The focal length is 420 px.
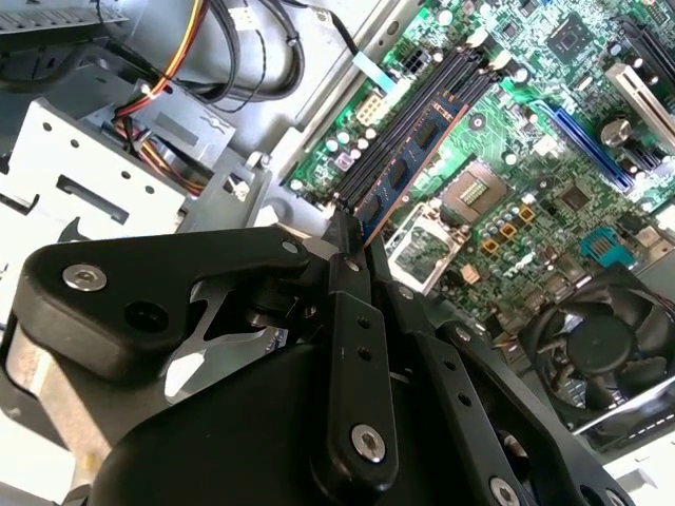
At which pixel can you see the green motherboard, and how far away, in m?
[533, 206], 0.328 m

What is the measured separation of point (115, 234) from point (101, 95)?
12.2 centimetres

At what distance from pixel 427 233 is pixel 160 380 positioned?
0.954 feet

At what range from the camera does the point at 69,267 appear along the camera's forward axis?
70 millimetres

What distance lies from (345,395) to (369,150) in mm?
250

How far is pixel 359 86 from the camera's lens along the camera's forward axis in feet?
0.93

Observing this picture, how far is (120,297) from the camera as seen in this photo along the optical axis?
0.230ft

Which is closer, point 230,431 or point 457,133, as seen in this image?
point 230,431

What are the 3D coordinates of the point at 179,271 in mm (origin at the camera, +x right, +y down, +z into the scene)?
(-31, 4, 82)

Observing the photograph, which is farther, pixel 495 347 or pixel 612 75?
pixel 495 347

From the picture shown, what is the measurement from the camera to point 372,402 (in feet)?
0.23

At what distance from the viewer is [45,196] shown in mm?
167

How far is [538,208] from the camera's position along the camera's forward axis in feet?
1.08

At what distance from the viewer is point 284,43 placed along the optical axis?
27.9 cm

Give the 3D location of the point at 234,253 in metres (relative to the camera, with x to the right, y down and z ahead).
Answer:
(-0.023, 0.000, 0.096)

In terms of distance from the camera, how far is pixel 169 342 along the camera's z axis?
2.69 inches

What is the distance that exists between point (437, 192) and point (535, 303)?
147 millimetres

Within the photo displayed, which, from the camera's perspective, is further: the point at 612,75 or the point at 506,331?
the point at 506,331
